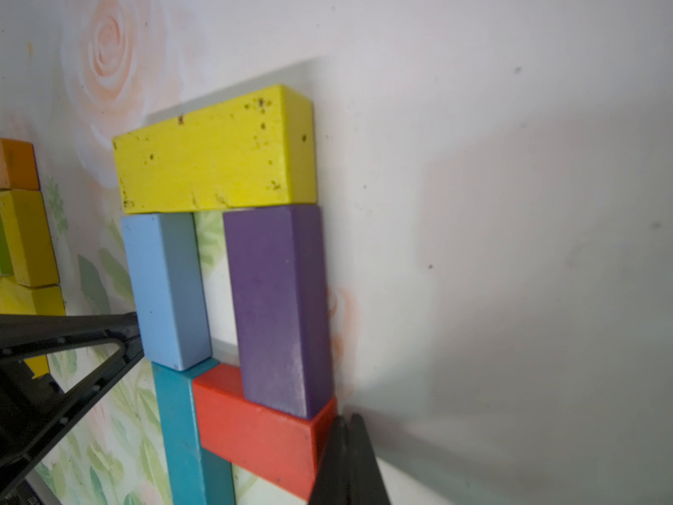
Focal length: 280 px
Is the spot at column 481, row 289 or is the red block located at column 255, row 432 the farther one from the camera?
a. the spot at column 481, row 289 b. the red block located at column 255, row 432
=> b
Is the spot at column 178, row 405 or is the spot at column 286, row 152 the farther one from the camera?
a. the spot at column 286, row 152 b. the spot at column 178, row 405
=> b
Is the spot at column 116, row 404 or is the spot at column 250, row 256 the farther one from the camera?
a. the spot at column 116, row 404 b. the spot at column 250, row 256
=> a
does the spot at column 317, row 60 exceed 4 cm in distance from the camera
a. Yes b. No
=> a
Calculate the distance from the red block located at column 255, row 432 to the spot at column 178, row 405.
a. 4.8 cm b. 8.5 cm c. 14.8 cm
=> a
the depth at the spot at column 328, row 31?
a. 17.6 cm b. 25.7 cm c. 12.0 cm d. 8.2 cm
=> d
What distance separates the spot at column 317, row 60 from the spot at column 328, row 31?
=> 0.7 cm
